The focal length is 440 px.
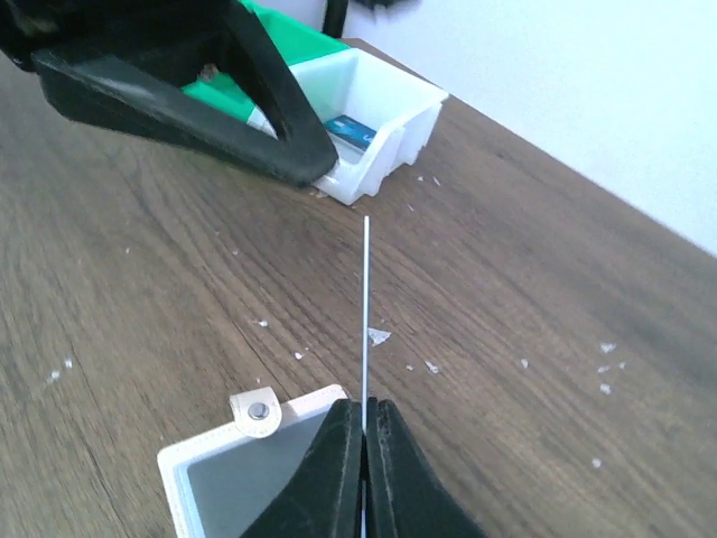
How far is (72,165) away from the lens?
35.2 cm

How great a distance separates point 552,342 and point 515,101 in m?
0.419

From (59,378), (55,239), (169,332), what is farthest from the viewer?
(55,239)

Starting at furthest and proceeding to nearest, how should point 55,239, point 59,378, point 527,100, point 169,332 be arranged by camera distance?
point 527,100 > point 55,239 > point 169,332 > point 59,378

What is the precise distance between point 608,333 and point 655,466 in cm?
11.4

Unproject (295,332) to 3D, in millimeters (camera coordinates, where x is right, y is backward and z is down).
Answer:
(-40, -288, 42)

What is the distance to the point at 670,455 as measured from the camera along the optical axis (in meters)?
0.289

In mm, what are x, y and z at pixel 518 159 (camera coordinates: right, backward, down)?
(213, -572, -143)

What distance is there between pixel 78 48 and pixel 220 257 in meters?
0.215

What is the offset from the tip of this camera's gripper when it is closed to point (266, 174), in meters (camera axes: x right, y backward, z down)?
(-0.025, -0.020, -0.059)

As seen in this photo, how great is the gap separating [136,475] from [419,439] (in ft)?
0.491

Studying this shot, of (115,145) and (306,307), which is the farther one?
(115,145)

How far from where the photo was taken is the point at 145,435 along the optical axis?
219 millimetres

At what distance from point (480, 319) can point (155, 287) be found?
235 mm

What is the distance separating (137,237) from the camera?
1.027 feet

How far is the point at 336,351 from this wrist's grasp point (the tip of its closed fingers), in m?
0.191

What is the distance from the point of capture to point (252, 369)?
10.26 inches

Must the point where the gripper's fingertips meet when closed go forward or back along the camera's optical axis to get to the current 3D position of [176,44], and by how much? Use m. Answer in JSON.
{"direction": "forward", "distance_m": 0.033}

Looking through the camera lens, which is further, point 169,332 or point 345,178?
point 345,178

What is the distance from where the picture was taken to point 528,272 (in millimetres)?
397

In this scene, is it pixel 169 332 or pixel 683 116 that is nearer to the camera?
pixel 169 332

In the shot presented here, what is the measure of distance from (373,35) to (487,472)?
736 mm

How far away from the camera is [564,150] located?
1.973ft

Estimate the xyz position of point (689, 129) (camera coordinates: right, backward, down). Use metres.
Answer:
(0.380, -0.493, -0.159)

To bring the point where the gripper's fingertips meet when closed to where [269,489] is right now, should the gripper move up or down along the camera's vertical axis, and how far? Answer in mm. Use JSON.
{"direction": "down", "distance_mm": 72}

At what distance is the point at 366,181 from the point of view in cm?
38.1

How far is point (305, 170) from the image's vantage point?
0.380ft
